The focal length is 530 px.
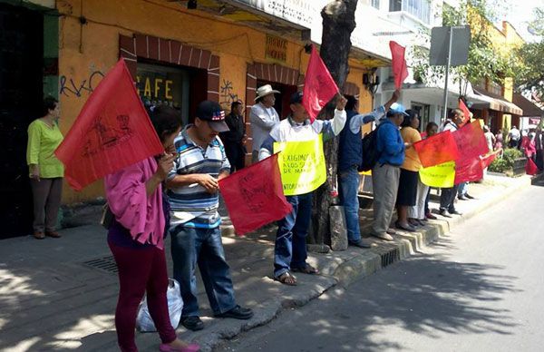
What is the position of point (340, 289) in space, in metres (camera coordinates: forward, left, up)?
(5.48, -0.70, -1.17)

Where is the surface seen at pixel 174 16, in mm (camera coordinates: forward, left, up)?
(8781, 1605, 2620)

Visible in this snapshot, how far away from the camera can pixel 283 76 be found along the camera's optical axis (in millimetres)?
11656

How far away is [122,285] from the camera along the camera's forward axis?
10.5ft

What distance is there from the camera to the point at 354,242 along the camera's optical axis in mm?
6793

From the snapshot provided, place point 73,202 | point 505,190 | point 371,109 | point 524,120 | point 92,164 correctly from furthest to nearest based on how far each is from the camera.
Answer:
point 524,120 > point 371,109 > point 505,190 > point 73,202 > point 92,164

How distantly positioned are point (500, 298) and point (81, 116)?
175 inches

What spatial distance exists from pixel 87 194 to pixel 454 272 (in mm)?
5054

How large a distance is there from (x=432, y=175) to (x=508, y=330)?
4146mm

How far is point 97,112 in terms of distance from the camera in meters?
2.87

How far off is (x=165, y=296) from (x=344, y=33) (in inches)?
165

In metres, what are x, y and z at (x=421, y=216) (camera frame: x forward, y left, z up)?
(8.44, -2.36, -0.64)

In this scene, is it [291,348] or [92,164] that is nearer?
[92,164]

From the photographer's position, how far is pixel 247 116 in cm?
1070

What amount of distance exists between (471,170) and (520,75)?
1879 cm

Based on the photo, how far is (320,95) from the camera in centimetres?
532

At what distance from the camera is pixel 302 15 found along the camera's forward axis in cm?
977

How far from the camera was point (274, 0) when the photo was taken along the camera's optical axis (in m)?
8.89

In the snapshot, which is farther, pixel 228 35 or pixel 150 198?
pixel 228 35

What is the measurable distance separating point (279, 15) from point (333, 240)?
14.5 ft

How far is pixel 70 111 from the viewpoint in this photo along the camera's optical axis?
728cm

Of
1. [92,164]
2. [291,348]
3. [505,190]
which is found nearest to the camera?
[92,164]

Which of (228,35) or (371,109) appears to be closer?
(228,35)
